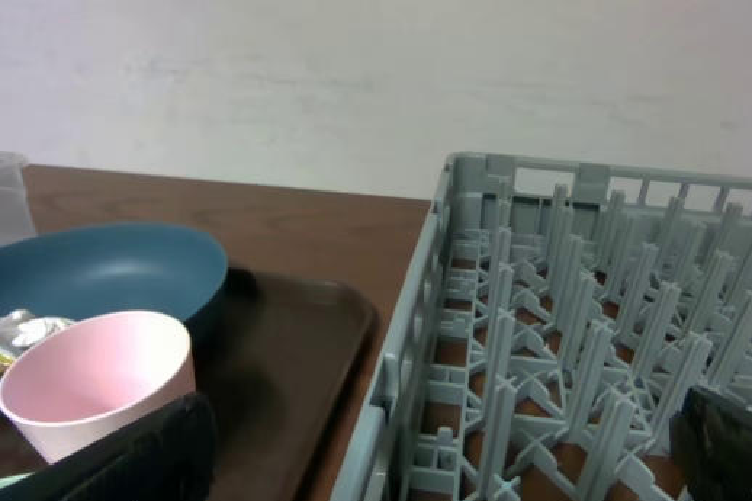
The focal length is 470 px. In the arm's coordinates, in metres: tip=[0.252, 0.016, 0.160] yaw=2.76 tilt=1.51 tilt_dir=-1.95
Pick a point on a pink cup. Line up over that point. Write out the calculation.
Pink cup: at (108, 371)
Where the gripper would land: below the picture
Gap right in the picture ≈ -0.171 m
Gap up in the picture ≈ 0.119 m
Picture right, in the arm's axes = (cos(yaw), sin(yaw)) = (cos(2.76), sin(2.76)) = (-0.928, 0.372)
Picture up, in the arm's axes = (-sin(yaw), cos(yaw)) = (-0.372, -0.928)
Move = gap right × picture right + gap up × picture up = -0.171 × (-0.928, 0.372) + 0.119 × (-0.372, -0.928) = (0.114, -0.174) m
Goal = tip + move = (0.252, 0.016) + (0.114, -0.174) = (0.366, -0.158) m
Distance to move = √(0.114² + (-0.174)²) = 0.208 m
Lined up before the move (within 0.02 m)? 0.208 ≥ 0.02, so no
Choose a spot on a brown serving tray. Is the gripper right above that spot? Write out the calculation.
Brown serving tray: at (275, 355)
Where the gripper would land: below the picture
Gap right in the picture ≈ -0.119 m
Gap up in the picture ≈ 0.208 m
Picture right, in the arm's axes = (cos(yaw), sin(yaw)) = (cos(2.76), sin(2.76)) = (-0.928, 0.372)
Picture up, in the arm's axes = (-sin(yaw), cos(yaw)) = (-0.372, -0.928)
Move = gap right × picture right + gap up × picture up = -0.119 × (-0.928, 0.372) + 0.208 × (-0.372, -0.928) = (0.033, -0.237) m
Goal = tip + move = (0.252, 0.016) + (0.033, -0.237) = (0.285, -0.221) m
Distance to move = √(0.033² + (-0.237)²) = 0.239 m
Lined up (within 0.02 m)? 0.239 ≥ 0.02, so no
